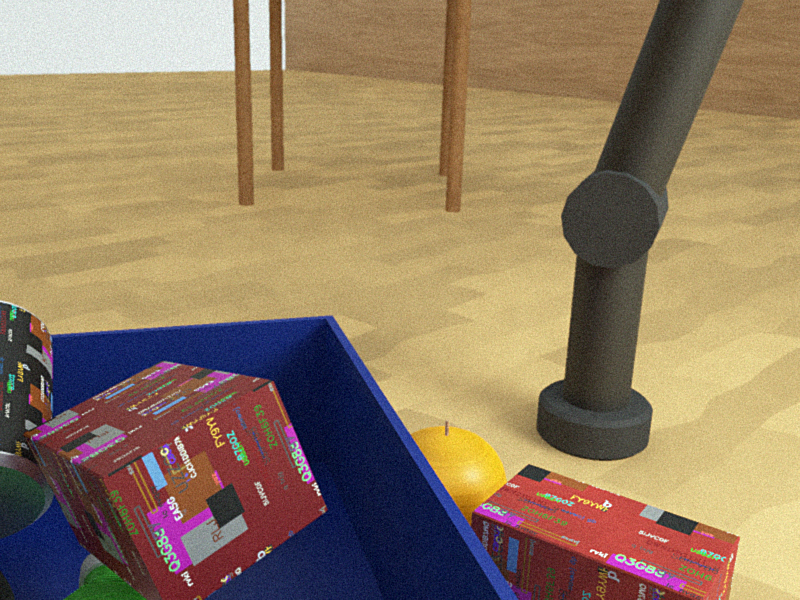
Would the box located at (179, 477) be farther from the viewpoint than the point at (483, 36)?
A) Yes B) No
B) No
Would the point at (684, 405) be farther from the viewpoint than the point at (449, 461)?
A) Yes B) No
A) Yes
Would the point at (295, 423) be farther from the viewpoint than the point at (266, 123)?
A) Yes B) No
B) No
